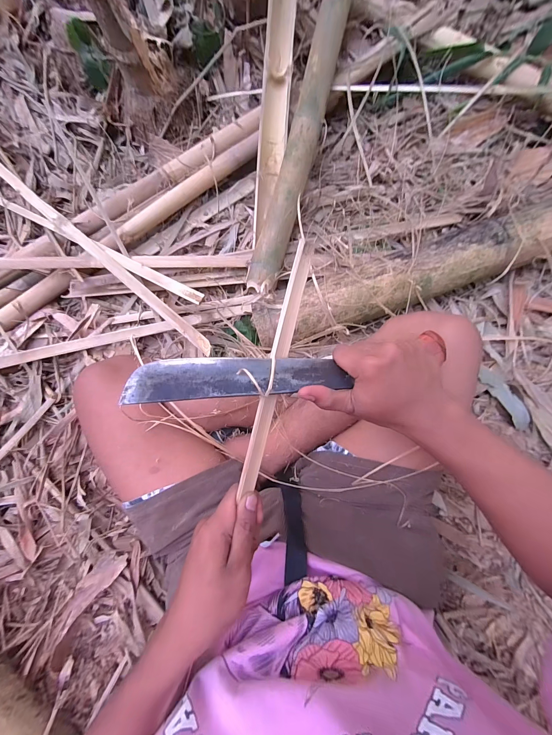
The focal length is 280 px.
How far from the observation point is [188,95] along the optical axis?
0.71 metres

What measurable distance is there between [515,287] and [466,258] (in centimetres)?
17.0

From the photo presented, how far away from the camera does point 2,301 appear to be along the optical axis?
673mm

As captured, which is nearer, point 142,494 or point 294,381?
point 294,381

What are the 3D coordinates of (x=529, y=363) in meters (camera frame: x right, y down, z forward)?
(0.508, -0.007, 0.567)

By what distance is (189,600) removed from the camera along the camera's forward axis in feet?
0.75

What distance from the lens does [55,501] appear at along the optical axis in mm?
526

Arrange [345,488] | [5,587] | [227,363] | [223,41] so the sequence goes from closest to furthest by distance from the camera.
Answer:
[227,363] → [345,488] → [5,587] → [223,41]

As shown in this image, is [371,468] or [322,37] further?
[322,37]

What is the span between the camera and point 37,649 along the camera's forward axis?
16.85 inches

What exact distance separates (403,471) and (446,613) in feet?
0.91

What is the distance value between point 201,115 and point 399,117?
50.9 cm

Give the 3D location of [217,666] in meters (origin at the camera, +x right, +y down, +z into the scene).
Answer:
(-0.051, 0.260, 0.246)

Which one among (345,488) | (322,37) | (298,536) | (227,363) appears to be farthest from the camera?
(322,37)

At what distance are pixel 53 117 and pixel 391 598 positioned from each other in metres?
1.26

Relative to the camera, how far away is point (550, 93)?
60.6cm

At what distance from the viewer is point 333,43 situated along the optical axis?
0.60 meters

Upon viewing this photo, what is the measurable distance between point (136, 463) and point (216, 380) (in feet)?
0.83

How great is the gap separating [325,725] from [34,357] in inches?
29.11

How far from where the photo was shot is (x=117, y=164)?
0.76 meters

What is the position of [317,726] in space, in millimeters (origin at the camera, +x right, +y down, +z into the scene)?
(28, 243, 191)

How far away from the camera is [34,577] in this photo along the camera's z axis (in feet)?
1.56
